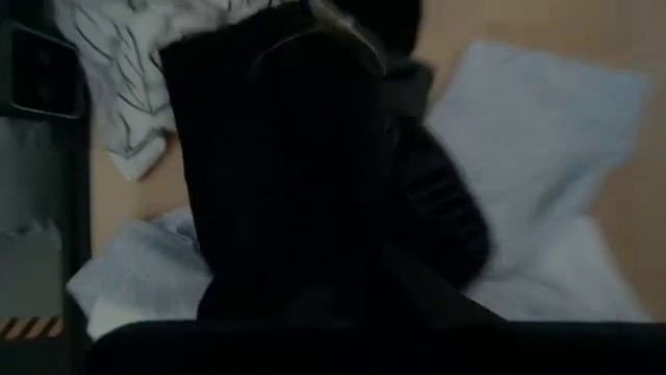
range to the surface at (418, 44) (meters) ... 0.207
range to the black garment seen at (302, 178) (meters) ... 0.152
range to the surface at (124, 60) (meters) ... 0.214
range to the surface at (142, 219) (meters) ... 0.222
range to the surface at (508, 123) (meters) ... 0.210
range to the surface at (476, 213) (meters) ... 0.169
